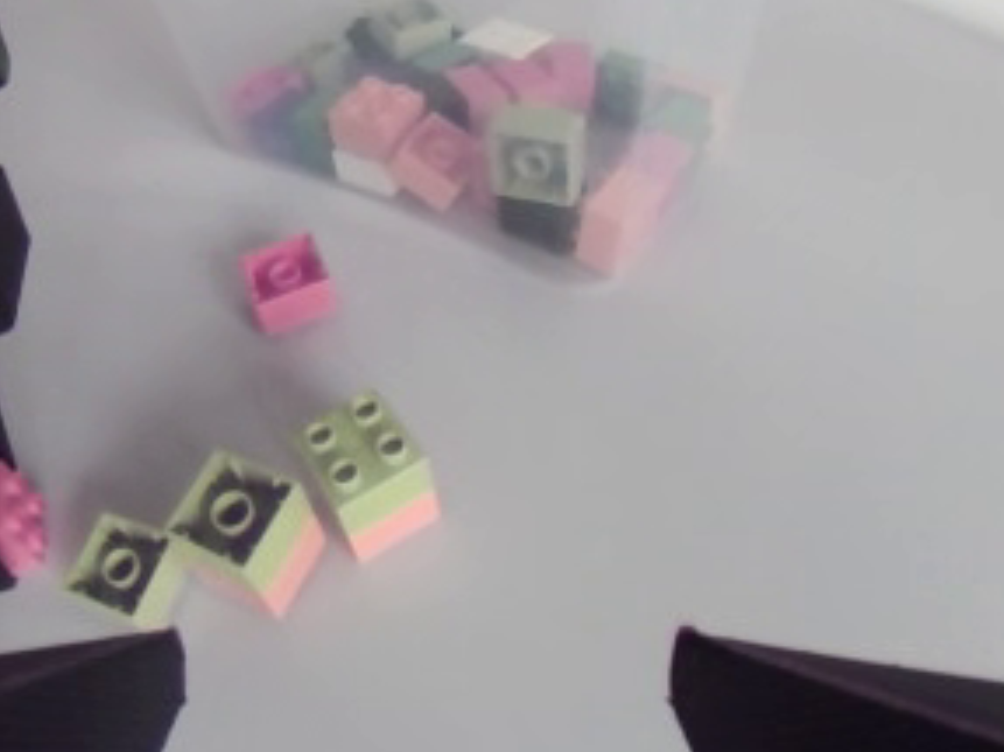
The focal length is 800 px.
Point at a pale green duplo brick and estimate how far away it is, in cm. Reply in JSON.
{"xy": [355, 445], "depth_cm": 23.9}
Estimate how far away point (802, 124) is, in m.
0.368
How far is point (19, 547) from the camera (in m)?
0.259
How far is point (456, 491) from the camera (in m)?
0.271
